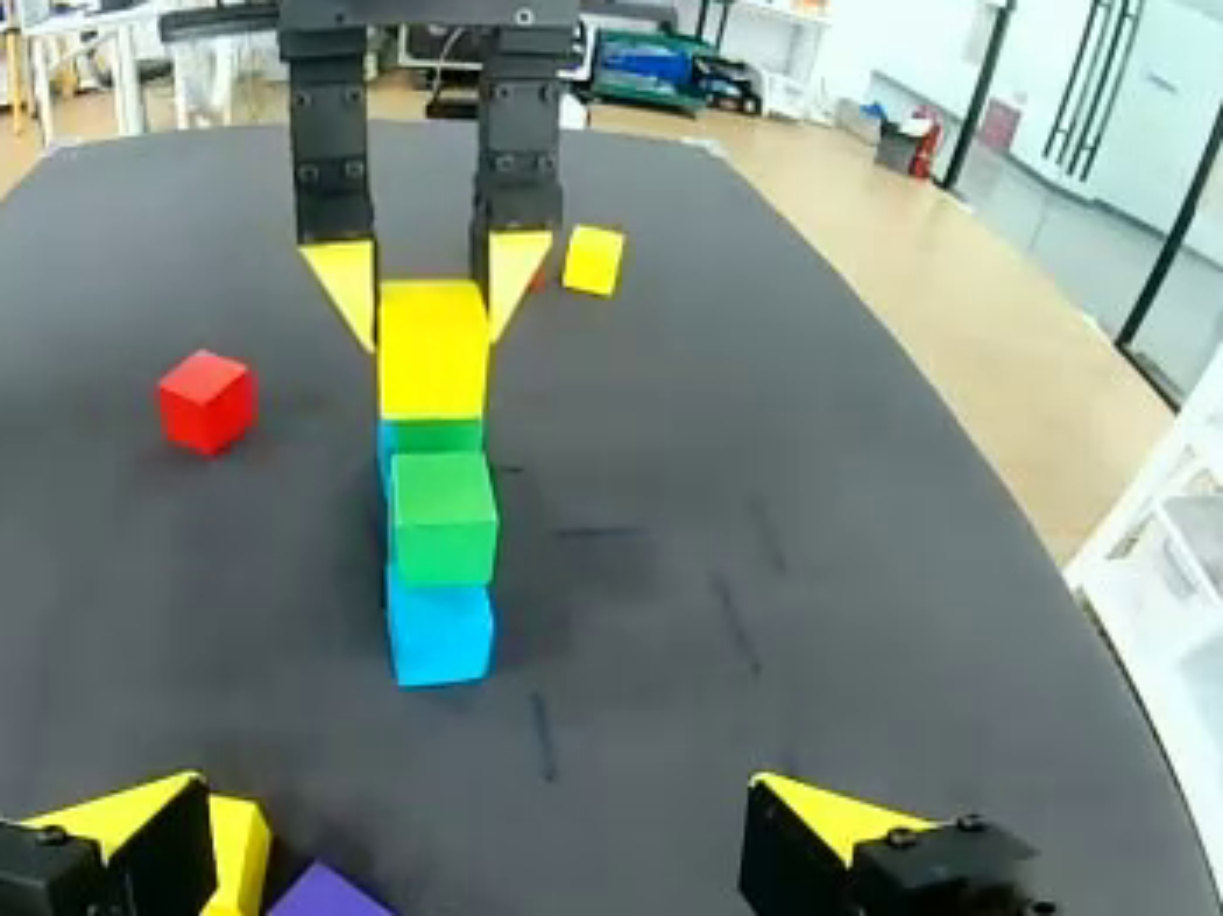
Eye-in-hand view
Quick check: the yellow cube at 431,358 wider than 7.3 cm?
Answer:
No
Give your best guess for how wide the green cube at 438,491 is.
Answer:
3.0 cm
How far from the camera would you say the red cube at 207,396 is?
Answer:
28.3 cm
